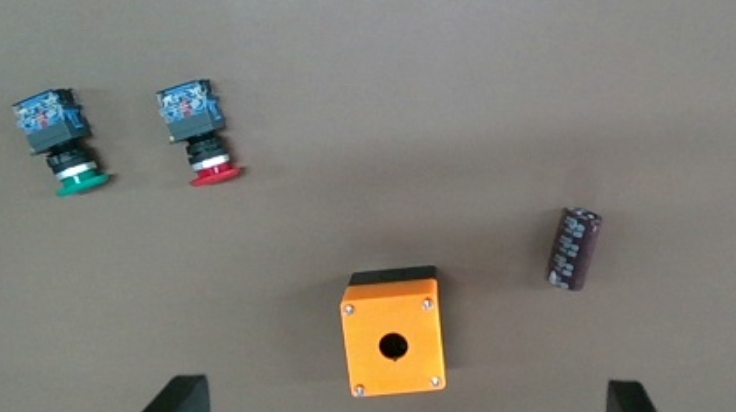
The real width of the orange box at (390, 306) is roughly 72 mm.
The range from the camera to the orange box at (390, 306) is 502 mm.
